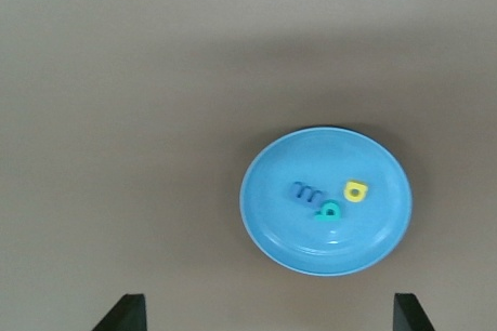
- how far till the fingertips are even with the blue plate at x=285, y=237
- About 35.4 centimeters
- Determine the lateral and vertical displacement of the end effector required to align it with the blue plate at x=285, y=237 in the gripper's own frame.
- Left by 0.6 centimeters and down by 8.5 centimeters
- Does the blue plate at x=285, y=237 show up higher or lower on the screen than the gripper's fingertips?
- Higher
